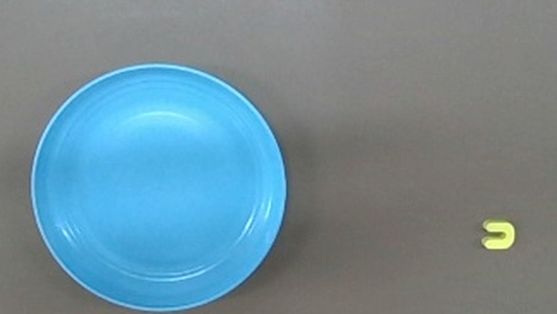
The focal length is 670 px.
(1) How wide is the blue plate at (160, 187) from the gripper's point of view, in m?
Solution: Approx. 0.199 m
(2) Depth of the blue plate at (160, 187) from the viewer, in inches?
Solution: Approx. 21.2 in
